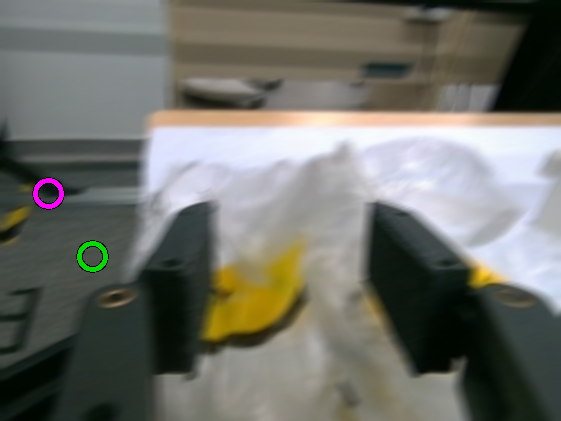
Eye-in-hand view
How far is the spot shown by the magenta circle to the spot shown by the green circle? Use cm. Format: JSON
{"value_cm": 36}
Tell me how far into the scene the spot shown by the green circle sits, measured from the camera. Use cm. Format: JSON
{"value_cm": 109}
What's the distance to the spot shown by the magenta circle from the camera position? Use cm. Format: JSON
{"value_cm": 125}
